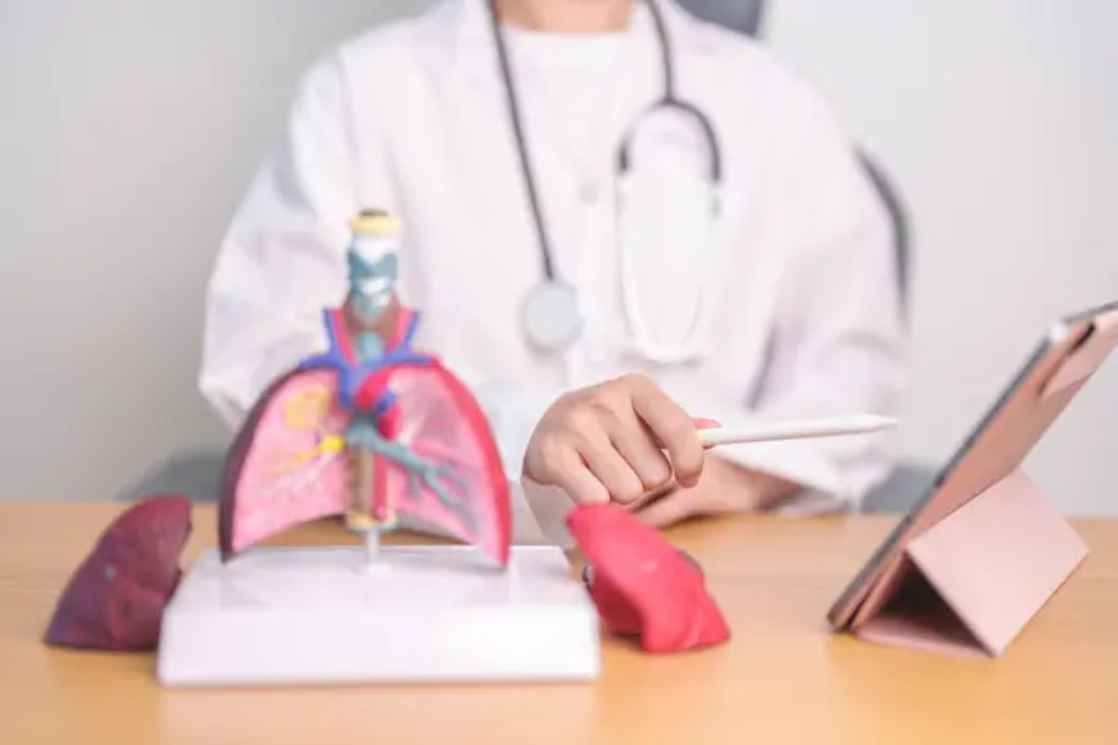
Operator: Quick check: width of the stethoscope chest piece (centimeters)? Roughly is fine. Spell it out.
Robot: Four centimetres
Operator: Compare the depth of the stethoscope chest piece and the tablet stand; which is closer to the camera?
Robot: The tablet stand
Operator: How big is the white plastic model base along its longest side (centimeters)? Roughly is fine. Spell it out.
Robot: Twenty centimetres
